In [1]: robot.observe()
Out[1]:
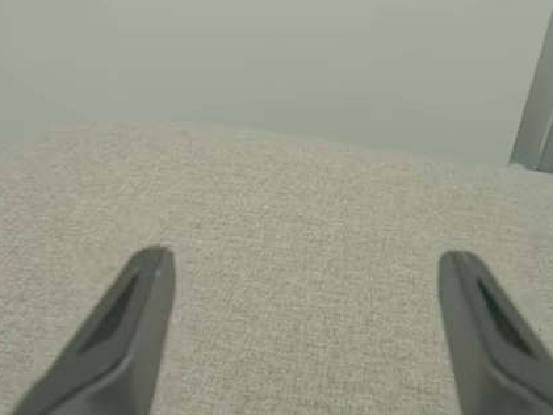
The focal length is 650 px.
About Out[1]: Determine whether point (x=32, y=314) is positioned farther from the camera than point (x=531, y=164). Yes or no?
No.
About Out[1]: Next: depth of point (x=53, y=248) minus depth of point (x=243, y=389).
Around 82 mm deeper.
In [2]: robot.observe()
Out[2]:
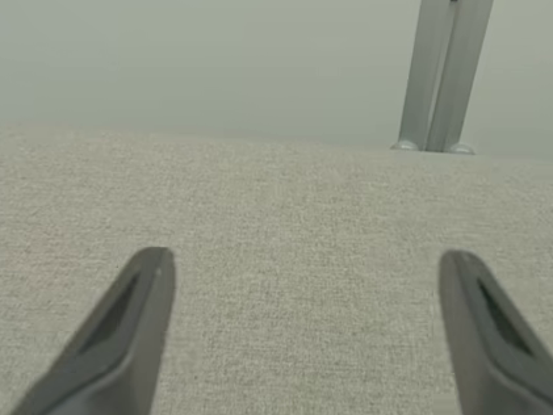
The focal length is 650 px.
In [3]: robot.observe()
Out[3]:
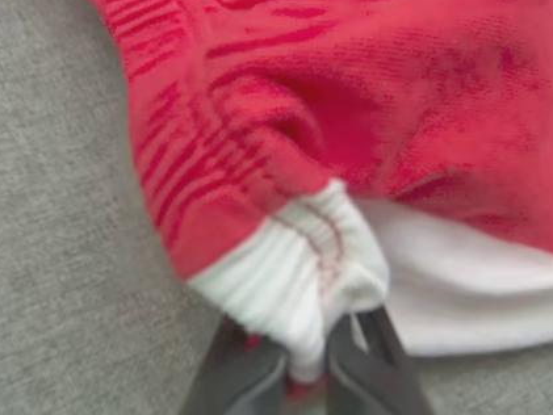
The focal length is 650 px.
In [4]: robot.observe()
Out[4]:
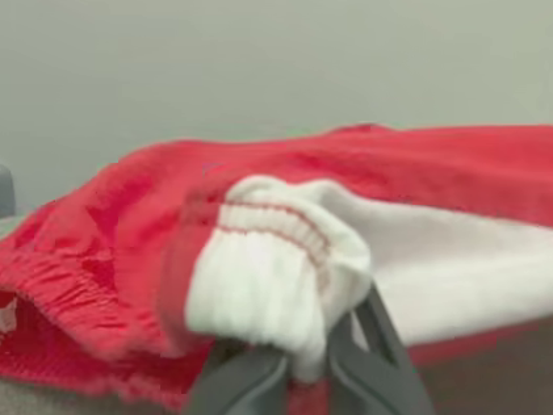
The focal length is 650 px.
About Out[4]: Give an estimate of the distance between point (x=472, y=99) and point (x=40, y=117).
Somewhere around 605 mm.
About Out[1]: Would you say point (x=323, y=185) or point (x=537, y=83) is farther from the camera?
Point (x=537, y=83) lies farther out.
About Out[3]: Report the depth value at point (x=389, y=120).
About 105 mm.
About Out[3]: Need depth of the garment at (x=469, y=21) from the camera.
The camera is 107 mm from the garment at (x=469, y=21).
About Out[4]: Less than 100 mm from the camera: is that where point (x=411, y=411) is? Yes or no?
Yes.
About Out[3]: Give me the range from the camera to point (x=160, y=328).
109 mm or so.
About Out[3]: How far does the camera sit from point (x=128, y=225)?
Looks like 119 mm.
